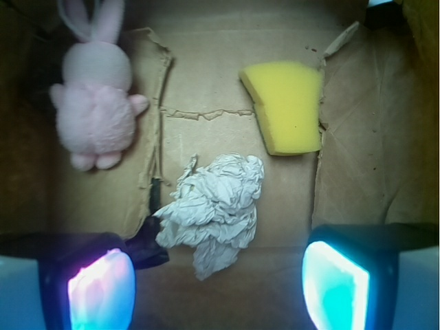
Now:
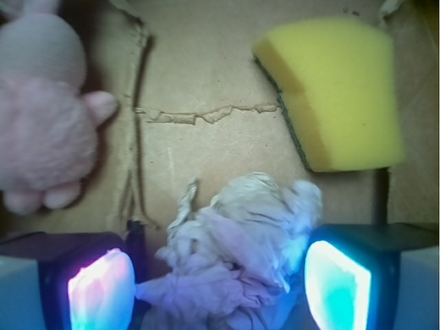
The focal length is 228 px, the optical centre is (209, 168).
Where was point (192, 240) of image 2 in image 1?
[190, 185]
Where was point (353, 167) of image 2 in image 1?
[287, 151]
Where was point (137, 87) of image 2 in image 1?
[161, 93]
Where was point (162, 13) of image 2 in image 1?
[181, 42]
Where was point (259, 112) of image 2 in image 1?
[240, 115]
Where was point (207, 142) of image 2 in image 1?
[205, 132]
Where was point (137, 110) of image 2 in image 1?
[161, 108]
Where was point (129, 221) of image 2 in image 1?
[152, 178]
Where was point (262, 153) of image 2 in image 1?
[240, 142]
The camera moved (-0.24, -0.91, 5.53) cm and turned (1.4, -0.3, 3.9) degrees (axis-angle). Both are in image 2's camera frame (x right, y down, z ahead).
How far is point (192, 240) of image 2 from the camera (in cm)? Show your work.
In image 1: (190, 185)
Lens distortion: small
With the camera's turn undone = (190, 185) rotated by (-1.4, 0.3, -3.9) degrees = (193, 192)
Parallax in y = 192 - 240 = -48 px
Pixels from centre = 192 - 168 = 24 px
Depth = (focal length × move down - pixels from centre × move ahead) / parallax = (228 × (-0.91) - 24 × 5.53) / (-48) = (-207.48 - 132.72) / (-48) = -340.2 / (-48) = 7.1 cm
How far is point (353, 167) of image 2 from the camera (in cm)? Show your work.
In image 1: (287, 151)
Lens distortion: small
With the camera's turn undone = (287, 151) rotated by (-1.4, 0.3, -3.9) degrees = (287, 151)
Parallax in x = 287 - 353 = -66 px
Pixels from centre = 287 - 209 = 78 px
Depth = (focal length × move right - pixels from centre × move ahead) / parallax = (228 × (-0.24) - 78 × 5.53) / (-66) = (-54.72 - 431.34) / (-66) = -486.06 / (-66) = 7.4 cm
